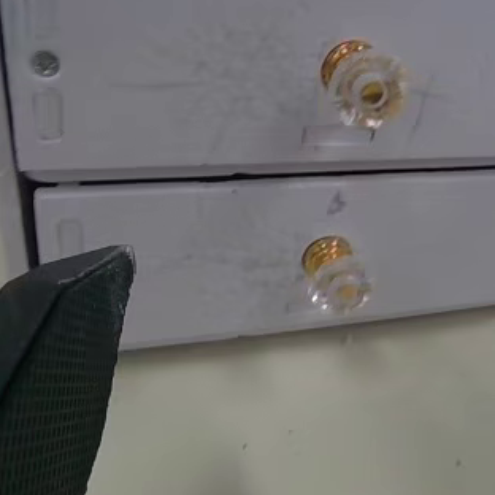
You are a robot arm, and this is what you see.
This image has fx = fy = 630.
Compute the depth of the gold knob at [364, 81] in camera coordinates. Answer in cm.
14.0

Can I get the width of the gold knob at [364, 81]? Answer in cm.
1.7

